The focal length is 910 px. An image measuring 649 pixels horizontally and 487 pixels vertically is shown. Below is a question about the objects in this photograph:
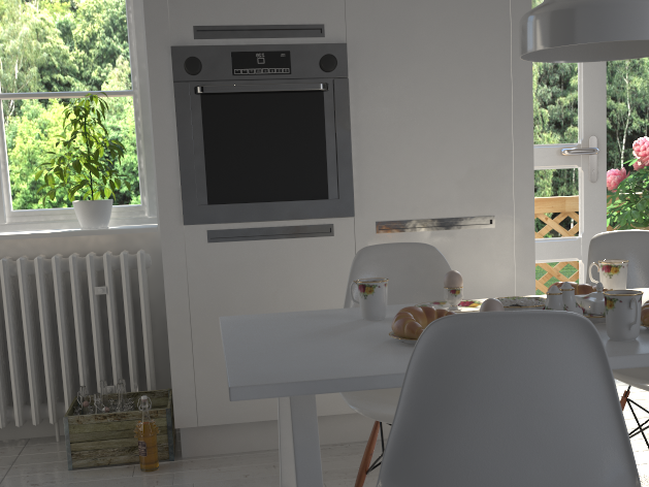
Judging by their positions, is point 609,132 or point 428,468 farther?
point 609,132

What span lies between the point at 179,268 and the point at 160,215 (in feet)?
0.65

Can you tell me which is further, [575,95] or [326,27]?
[575,95]

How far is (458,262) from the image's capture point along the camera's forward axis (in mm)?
3395

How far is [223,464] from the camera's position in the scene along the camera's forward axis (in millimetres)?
3240

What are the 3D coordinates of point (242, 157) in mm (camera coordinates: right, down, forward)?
(-285, -301, 3265)

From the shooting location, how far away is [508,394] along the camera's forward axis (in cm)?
140

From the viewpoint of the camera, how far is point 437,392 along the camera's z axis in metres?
1.43

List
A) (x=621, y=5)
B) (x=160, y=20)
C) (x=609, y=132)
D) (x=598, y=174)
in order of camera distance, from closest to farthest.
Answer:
(x=621, y=5)
(x=160, y=20)
(x=598, y=174)
(x=609, y=132)

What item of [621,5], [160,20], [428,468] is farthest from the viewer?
[160,20]

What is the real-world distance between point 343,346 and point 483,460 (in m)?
0.50

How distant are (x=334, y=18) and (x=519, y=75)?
71 cm

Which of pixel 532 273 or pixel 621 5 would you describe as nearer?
pixel 621 5

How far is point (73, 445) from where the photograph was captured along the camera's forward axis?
10.7ft

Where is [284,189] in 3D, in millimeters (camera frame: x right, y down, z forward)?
(-142, -191, 3292)

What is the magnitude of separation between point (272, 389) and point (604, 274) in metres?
1.14

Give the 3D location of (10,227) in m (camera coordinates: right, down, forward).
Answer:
(-1.28, -0.06, 3.82)

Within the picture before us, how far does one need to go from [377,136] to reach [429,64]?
32 cm

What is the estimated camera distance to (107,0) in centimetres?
1200

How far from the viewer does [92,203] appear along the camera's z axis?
3.64 meters

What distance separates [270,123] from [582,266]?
6.11 feet

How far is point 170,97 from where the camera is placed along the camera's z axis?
3.22 meters

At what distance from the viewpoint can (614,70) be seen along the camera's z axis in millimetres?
12983
